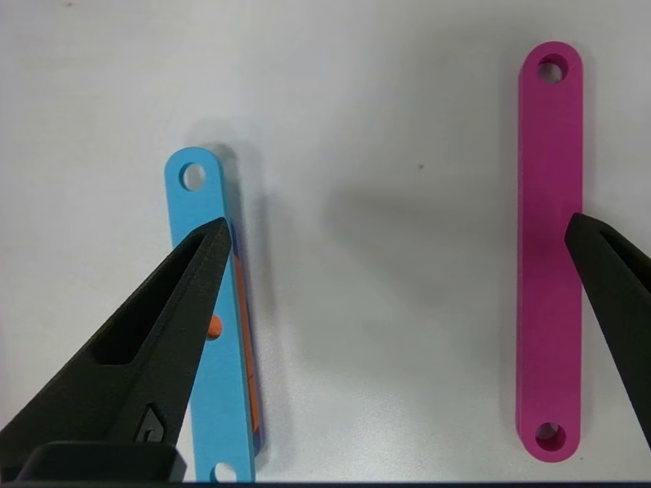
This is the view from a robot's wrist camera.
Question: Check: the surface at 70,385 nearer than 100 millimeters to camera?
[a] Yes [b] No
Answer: [a]

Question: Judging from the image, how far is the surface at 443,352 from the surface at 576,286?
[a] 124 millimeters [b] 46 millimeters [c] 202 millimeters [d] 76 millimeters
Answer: [b]

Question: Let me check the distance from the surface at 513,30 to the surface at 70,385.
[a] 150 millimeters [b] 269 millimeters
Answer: [a]

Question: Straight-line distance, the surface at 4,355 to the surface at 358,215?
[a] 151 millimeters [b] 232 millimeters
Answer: [a]

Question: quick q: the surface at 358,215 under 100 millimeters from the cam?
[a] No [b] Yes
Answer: [a]

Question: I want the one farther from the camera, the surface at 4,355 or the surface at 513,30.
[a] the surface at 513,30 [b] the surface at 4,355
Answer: [b]

